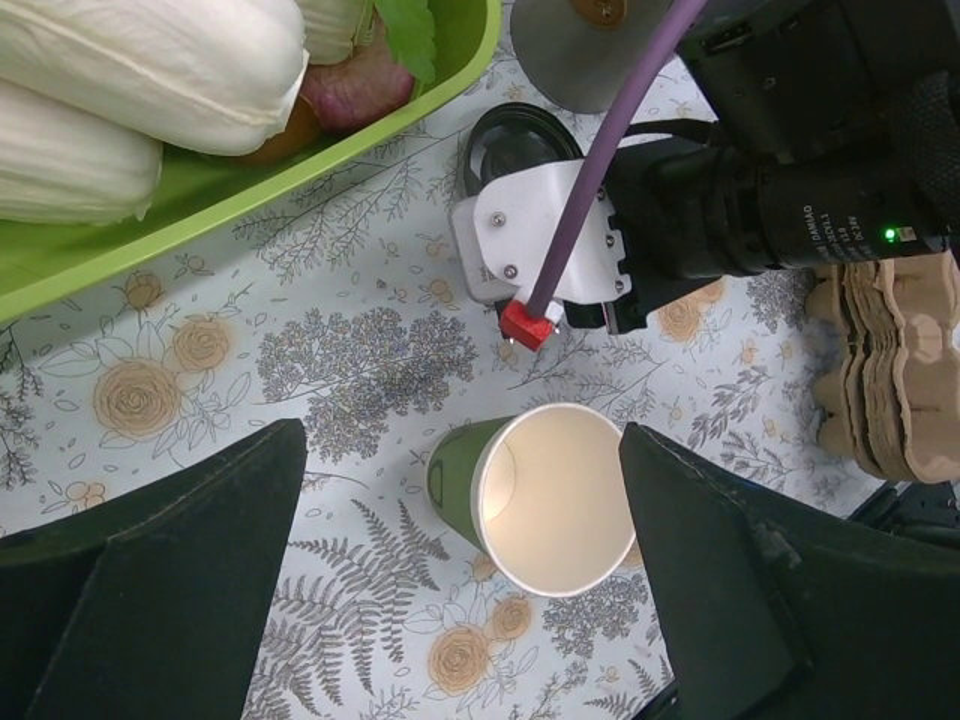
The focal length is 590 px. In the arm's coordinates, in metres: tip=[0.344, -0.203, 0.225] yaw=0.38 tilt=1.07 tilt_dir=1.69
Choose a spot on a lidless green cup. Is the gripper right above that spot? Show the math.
Lidless green cup: at (528, 483)
Spot straight below the gripper: (313, 441)
Offset right in the image ≈ 0.127 m
Offset up in the image ≈ -0.025 m
Image right, in the arm's axes = (cos(yaw), sin(yaw)) = (cos(0.38), sin(0.38)) = (0.929, 0.371)
Image up, in the arm's axes = (-sin(yaw), cos(yaw)) = (-0.371, 0.929)
Move = offset right × image right + offset up × image up = 0.127 × (0.929, 0.371) + (-0.025) × (-0.371, 0.929) = (0.127, 0.024) m
Target = tip + move = (0.344, -0.203) + (0.127, 0.024) = (0.471, -0.179) m
Distance to move = √(0.127² + 0.024²) = 0.129 m
Lined up (within 0.02 m)? 0.129 ≥ 0.02, so no
